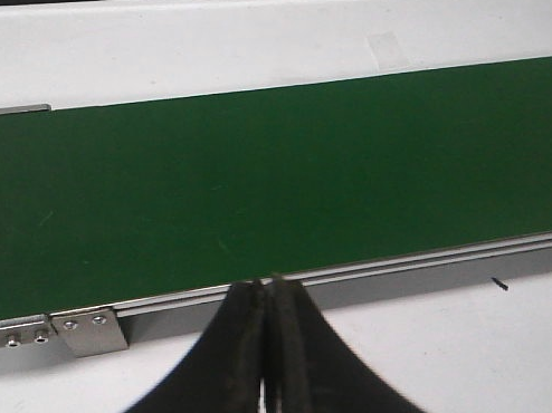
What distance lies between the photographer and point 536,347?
15.20 inches

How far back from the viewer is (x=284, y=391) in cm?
8.0

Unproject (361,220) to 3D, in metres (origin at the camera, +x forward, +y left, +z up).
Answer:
(0.348, -0.054, -0.009)

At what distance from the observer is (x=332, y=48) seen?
1.740ft

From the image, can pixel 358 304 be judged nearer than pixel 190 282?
No

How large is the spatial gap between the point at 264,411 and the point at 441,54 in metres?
0.499

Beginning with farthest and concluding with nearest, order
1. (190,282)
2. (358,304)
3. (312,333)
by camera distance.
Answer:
(358,304)
(190,282)
(312,333)

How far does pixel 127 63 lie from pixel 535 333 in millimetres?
401

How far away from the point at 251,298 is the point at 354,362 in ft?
0.096

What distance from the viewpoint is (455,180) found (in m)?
0.370

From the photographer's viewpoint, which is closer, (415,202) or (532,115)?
(415,202)

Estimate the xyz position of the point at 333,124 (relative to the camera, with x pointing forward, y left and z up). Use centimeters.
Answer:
(38.9, -4.1, 5.8)

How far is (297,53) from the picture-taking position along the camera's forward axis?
1.720 feet

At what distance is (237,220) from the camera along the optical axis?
0.342 m

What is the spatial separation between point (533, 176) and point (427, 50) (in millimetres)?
211

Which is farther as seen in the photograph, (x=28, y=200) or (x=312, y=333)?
(x=28, y=200)

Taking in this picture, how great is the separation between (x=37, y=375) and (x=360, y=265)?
8.50 inches

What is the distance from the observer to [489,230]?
1.151 feet

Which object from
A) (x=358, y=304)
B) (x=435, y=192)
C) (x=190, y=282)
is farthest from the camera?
(x=358, y=304)

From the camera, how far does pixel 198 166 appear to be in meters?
0.361

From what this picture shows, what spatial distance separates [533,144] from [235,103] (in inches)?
8.40

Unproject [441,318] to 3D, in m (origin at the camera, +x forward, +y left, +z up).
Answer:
(0.392, -0.117, -0.079)

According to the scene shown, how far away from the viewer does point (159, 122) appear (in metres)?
0.379
